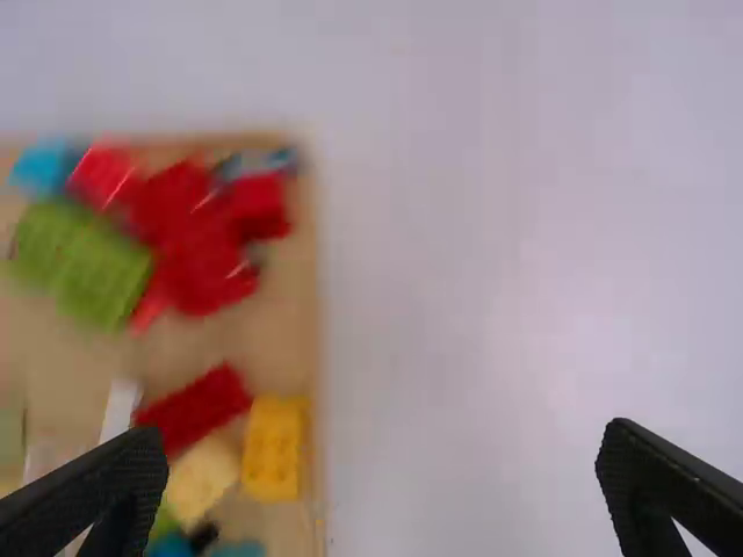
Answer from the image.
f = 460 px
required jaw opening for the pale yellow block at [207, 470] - 1.3 inches.
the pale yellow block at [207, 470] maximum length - 1.9 inches.
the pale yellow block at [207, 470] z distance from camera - 10.6 inches.
